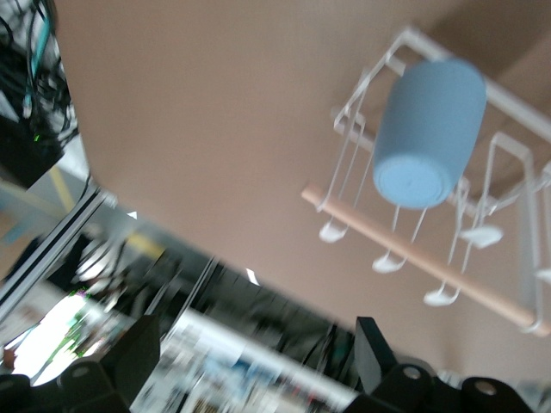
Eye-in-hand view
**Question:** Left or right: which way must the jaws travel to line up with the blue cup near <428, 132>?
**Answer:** right

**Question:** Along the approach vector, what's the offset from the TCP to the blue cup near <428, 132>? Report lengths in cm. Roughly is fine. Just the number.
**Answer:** 6

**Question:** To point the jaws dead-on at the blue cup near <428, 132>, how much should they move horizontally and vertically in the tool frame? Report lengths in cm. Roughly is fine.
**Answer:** 11 right, 11 up

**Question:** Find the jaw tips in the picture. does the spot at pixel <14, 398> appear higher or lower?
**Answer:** lower

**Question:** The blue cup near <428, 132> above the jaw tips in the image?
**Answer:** yes

